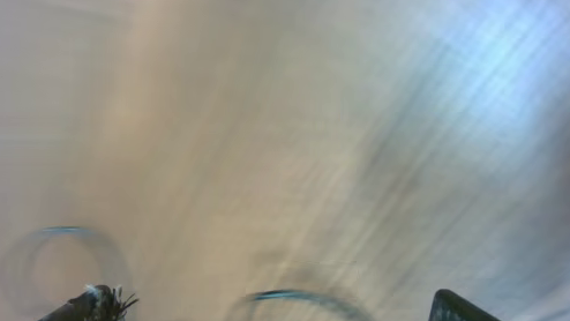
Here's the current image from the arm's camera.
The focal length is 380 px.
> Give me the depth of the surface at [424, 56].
20.6 centimeters from the camera.
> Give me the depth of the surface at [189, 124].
32.1 centimeters from the camera.
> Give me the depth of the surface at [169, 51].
32.8 centimeters from the camera.
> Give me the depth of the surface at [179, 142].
33.1 centimeters from the camera.
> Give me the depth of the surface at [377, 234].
23.0 centimeters from the camera.
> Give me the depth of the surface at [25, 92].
33.9 centimeters from the camera.
